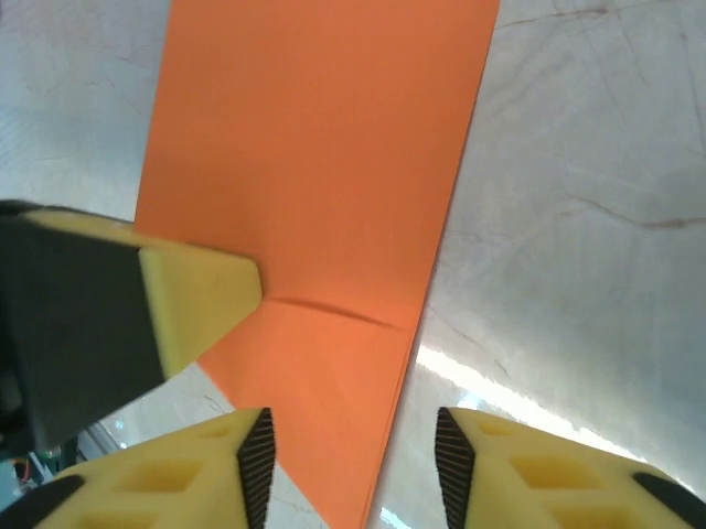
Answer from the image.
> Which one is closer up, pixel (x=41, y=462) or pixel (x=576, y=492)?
Pixel (x=576, y=492) is nearer the lens.
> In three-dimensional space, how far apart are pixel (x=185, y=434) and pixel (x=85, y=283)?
Around 0.050 m.
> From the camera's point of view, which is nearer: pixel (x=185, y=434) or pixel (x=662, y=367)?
Should be pixel (x=185, y=434).
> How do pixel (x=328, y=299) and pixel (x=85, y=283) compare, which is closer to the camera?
Pretty sure it's pixel (x=85, y=283).
